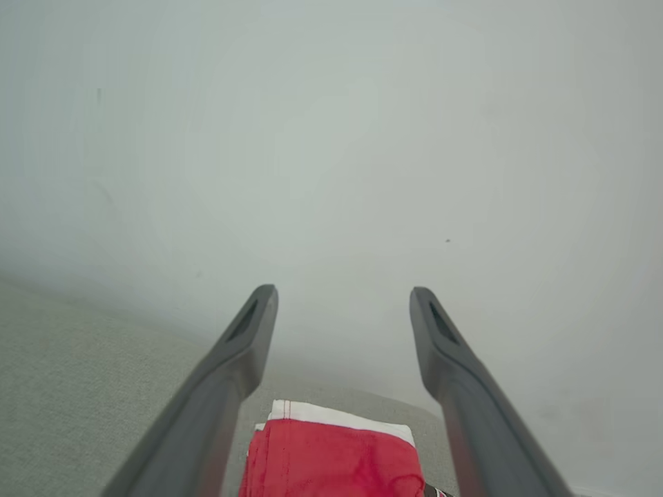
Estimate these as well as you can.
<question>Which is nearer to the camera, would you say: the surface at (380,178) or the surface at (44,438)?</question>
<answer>surface at (44,438)</answer>
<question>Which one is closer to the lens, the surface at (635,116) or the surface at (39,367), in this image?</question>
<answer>surface at (39,367)</answer>
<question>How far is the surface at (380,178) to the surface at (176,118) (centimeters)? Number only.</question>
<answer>31.1</answer>
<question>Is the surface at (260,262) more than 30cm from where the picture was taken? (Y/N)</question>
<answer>Y</answer>
